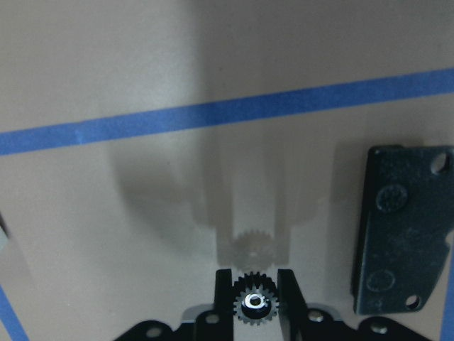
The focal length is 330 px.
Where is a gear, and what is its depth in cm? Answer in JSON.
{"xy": [256, 305], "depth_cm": 15.4}
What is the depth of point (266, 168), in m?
0.15
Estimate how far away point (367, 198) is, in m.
0.15
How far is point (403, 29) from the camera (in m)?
0.13
